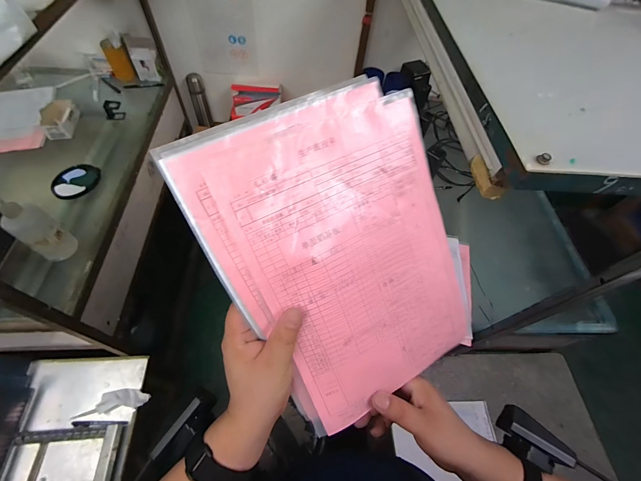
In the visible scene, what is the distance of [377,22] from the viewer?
41.50 inches

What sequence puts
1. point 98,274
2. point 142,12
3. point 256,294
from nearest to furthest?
point 256,294 < point 98,274 < point 142,12

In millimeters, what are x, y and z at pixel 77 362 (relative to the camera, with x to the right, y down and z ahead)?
(-697, 350, 851)

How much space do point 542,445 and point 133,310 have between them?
126.5cm

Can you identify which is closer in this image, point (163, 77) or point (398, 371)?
point (398, 371)

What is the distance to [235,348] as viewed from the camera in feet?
0.920

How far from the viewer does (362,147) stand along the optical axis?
0.290m

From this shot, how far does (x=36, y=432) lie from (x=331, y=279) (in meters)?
0.957

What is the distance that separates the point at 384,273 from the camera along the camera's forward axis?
31.2cm

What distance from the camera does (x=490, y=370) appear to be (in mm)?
907

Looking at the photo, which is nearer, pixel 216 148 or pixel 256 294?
pixel 216 148

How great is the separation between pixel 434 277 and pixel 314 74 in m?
1.059

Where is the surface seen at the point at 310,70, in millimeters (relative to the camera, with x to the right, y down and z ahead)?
(-37, -646, 1126)

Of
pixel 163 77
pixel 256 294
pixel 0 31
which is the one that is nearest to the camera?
pixel 256 294

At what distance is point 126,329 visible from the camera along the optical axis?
3.650ft

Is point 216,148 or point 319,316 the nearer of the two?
point 216,148

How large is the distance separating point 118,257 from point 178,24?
32.07 inches

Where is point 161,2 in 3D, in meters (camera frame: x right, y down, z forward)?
(-0.511, -0.767, 0.955)

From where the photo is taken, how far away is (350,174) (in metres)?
0.291

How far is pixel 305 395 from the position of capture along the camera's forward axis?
310 millimetres

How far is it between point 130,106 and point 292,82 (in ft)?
1.972

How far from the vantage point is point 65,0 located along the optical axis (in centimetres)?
61.2

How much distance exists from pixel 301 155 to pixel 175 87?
1178 millimetres
